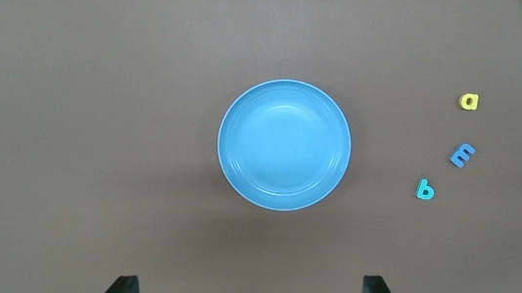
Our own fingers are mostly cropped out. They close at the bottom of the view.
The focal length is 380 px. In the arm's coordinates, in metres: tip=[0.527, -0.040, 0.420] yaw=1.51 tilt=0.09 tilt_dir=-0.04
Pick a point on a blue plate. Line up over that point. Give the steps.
Blue plate: at (285, 140)
Where the gripper would land: (268, 132)
Error right in the image ≈ 0.025 m
Error up in the image ≈ -0.013 m
Image right, in the arm's axes = (cos(yaw), sin(yaw)) = (cos(1.51), sin(1.51)) = (0.061, 0.998)
Image up, in the arm's axes = (-sin(yaw), cos(yaw)) = (-0.998, 0.061)
Move = error right × image right + error up × image up = 0.025 × (0.061, 0.998) + (-0.013) × (-0.998, 0.061) = (0.014, 0.024) m
Target = tip + move = (0.527, -0.040) + (0.014, 0.024) = (0.541, -0.016) m
Length of the move = √(0.014² + 0.024²) = 0.028 m
Already lined up (within 0.02 m)? 0.028 ≥ 0.02, so no
